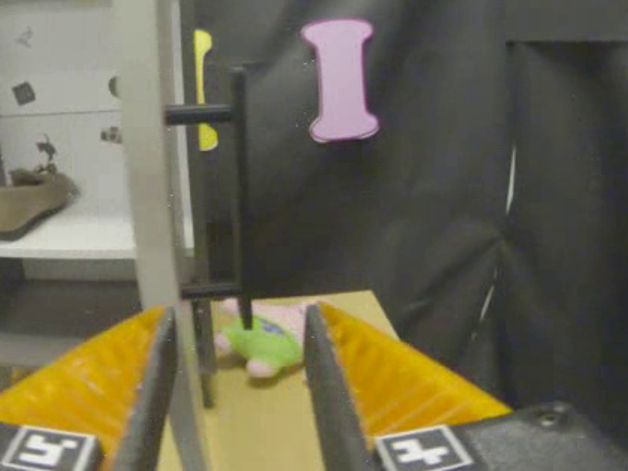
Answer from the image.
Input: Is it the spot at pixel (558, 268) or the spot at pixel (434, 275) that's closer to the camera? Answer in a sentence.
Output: The spot at pixel (558, 268) is in front.
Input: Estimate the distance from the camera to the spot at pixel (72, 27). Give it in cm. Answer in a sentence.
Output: The camera is 65.9 cm from the spot at pixel (72, 27).
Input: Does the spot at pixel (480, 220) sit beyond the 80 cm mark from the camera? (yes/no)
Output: yes
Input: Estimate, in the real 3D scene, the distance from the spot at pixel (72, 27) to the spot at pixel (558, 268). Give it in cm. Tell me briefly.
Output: Looks like 115.9 cm.
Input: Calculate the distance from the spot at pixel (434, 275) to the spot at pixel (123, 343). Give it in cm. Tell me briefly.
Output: Approximately 128.7 cm.
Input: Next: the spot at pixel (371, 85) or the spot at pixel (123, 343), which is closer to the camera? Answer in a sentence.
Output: Pretty sure it's the spot at pixel (123, 343).
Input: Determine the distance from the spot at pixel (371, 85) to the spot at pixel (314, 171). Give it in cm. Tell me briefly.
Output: ~26.7 cm
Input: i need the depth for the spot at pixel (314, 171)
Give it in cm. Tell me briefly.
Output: Approximately 115.6 cm.
